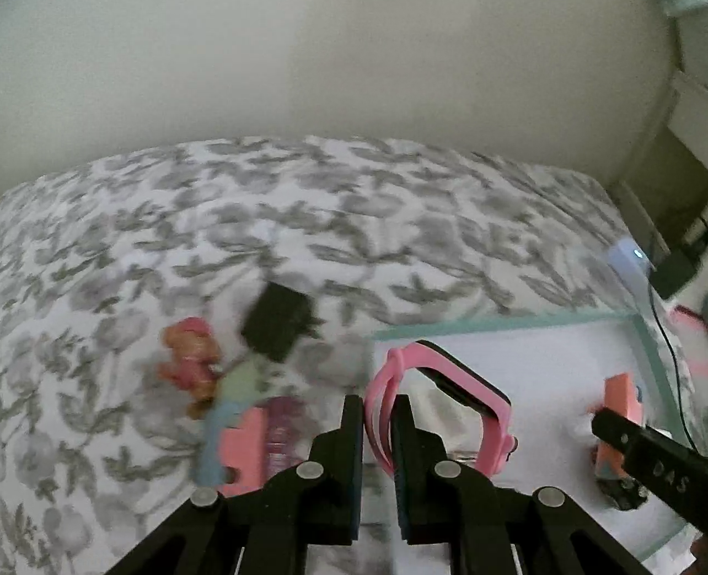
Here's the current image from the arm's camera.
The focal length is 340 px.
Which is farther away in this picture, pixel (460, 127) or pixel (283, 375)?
pixel (460, 127)
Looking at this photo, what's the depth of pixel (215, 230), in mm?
326 mm
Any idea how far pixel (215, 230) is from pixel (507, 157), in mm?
410 mm
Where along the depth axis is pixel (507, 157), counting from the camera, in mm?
446 mm
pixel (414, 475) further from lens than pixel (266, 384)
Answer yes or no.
no
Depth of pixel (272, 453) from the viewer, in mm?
197 mm
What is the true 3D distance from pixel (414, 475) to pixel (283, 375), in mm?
178 mm
